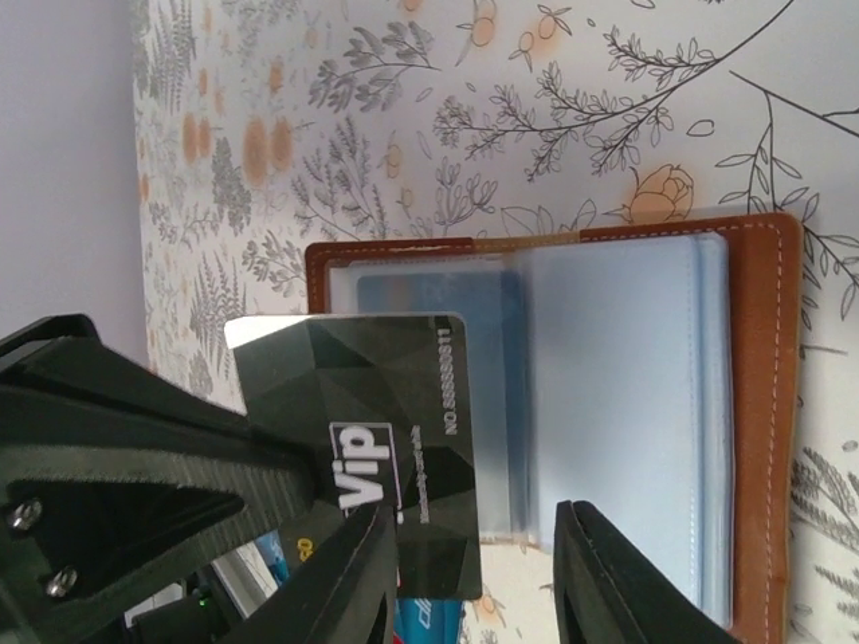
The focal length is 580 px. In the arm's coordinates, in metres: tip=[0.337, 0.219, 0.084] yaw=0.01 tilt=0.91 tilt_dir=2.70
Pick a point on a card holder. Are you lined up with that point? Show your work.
Card holder: at (746, 242)
Where the gripper would land if it went straight down: (702, 448)
Offset right in the picture ≈ 0.008 m
Offset up in the picture ≈ 0.049 m
Picture right, in the arm's axes = (cos(yaw), sin(yaw)) = (cos(0.01), sin(0.01)) = (1.000, 0.010)
Picture up, in the arm's axes = (-sin(yaw), cos(yaw)) = (-0.010, 1.000)
Move = offset right × picture right + offset up × picture up = 0.008 × (1.000, 0.010) + 0.049 × (-0.010, 1.000) = (0.008, 0.049) m
New position = tip + move = (0.337, 0.219) + (0.008, 0.049) = (0.345, 0.268) m
Distance to move = √(0.008² + 0.049²) = 0.050 m
Lined up (within 0.02 m)? 0.050 ≥ 0.02, so no
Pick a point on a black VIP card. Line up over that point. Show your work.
Black VIP card: at (352, 379)
Where the gripper would land if it went straight down: (702, 448)
Offset right in the picture ≈ -0.050 m
Offset up in the picture ≈ 0.018 m
Picture right, in the arm's axes = (cos(yaw), sin(yaw)) = (cos(0.01), sin(0.01)) = (1.000, 0.010)
Picture up, in the arm's axes = (-sin(yaw), cos(yaw)) = (-0.010, 1.000)
Move = offset right × picture right + offset up × picture up = -0.050 × (1.000, 0.010) + 0.018 × (-0.010, 1.000) = (-0.050, 0.017) m
New position = tip + move = (0.337, 0.219) + (-0.050, 0.017) = (0.287, 0.236) m
Distance to move = √((-0.050)² + 0.017²) = 0.053 m
Already lined up (within 0.02 m)? 0.053 ≥ 0.02, so no
